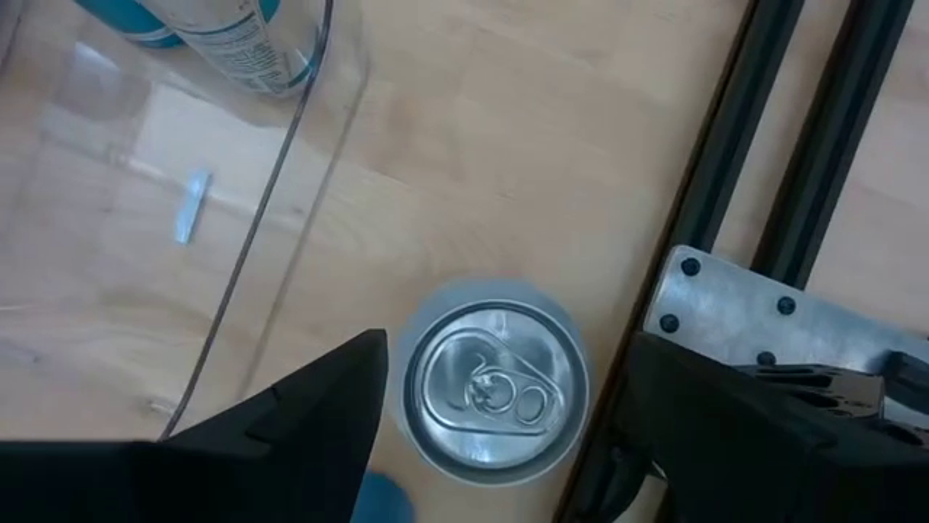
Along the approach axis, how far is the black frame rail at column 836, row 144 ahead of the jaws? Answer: 16.3 centimeters
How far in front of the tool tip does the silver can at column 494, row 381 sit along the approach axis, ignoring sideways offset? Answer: 2.0 centimeters
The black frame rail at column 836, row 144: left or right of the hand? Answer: right
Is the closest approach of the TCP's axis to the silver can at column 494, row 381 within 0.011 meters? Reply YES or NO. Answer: NO
